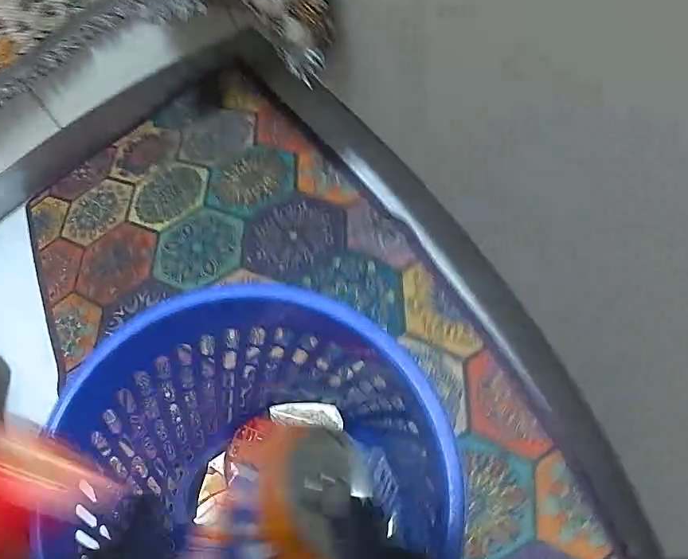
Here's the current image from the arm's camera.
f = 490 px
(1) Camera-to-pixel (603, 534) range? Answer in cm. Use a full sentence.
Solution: As far as I can tell, pixel (603, 534) is 38.1 centimetres from the camera.
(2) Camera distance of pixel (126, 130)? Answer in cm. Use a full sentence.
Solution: The z-distance from the camera to pixel (126, 130) is 78.9 centimetres.
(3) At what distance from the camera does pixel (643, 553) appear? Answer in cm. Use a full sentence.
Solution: The distance between the lens and pixel (643, 553) is 32.7 centimetres.
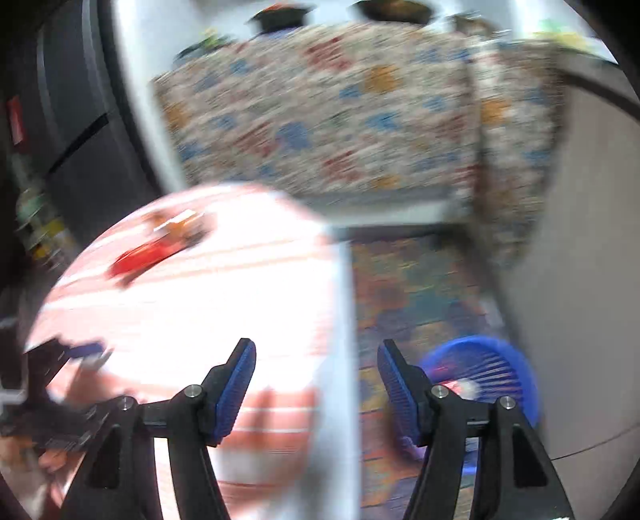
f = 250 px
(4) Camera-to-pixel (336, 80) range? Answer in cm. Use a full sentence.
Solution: As far as I can tell, pixel (336, 80) is 50.3 centimetres from the camera.
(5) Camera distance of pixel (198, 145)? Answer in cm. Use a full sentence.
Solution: The z-distance from the camera to pixel (198, 145) is 65.7 centimetres.
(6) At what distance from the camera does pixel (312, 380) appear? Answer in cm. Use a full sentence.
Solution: The distance between the lens and pixel (312, 380) is 19.3 centimetres.
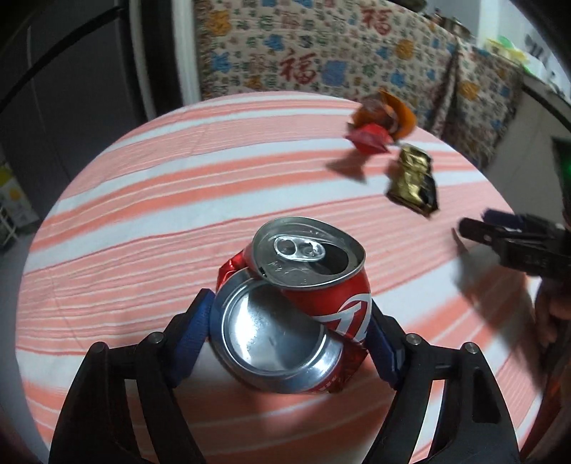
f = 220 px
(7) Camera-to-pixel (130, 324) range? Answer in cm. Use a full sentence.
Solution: As far as I can tell, pixel (130, 324) is 10.2 centimetres from the camera.
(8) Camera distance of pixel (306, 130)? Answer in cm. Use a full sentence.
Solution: The z-distance from the camera to pixel (306, 130) is 26.1 centimetres.
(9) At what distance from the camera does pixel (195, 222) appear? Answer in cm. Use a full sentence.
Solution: The distance between the lens and pixel (195, 222) is 15.4 centimetres.
